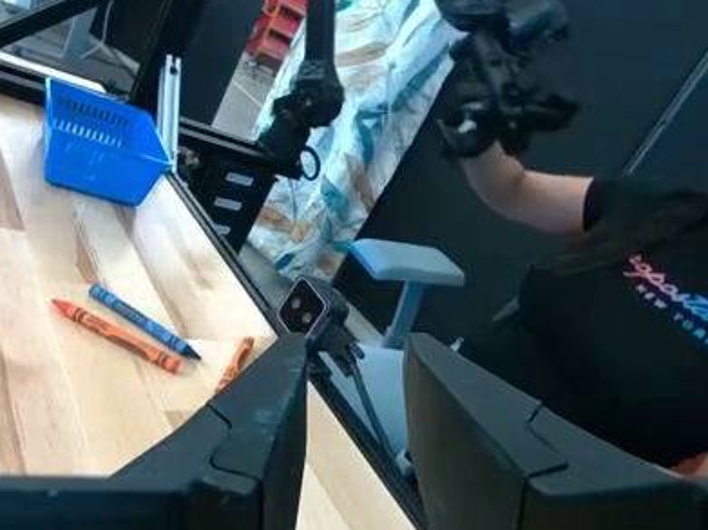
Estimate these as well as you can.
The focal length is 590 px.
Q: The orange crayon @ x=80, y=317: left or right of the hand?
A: The orange crayon @ x=80, y=317? left.
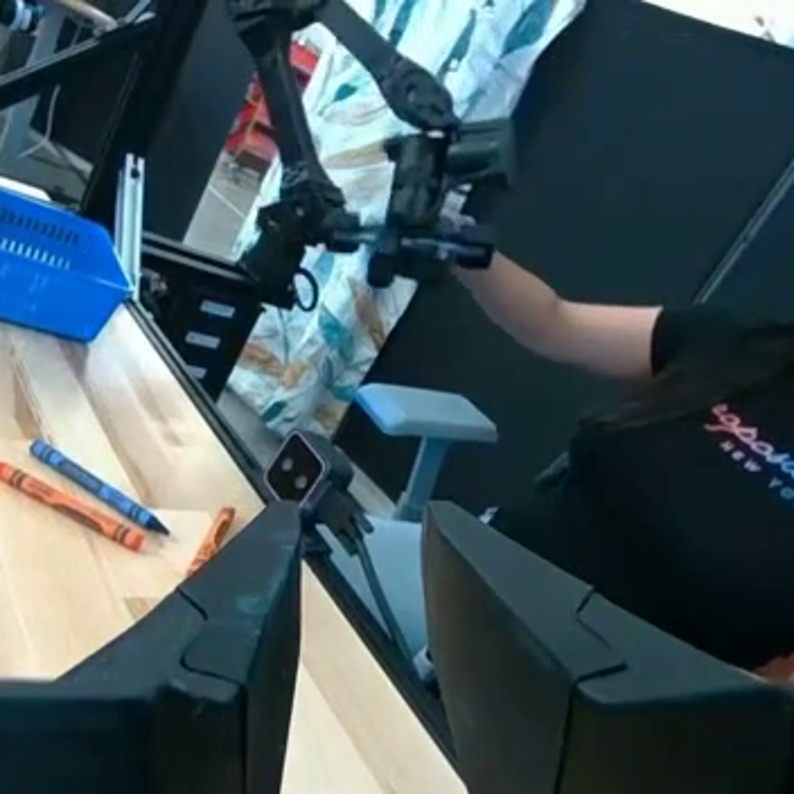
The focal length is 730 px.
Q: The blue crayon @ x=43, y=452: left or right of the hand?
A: The blue crayon @ x=43, y=452? left.
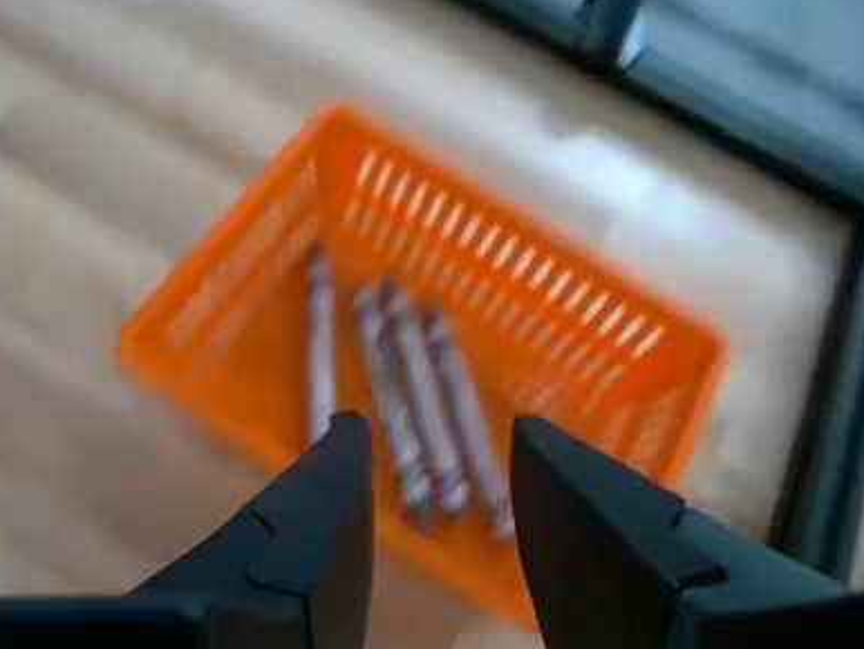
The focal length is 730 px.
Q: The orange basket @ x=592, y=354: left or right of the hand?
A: The orange basket @ x=592, y=354? right.
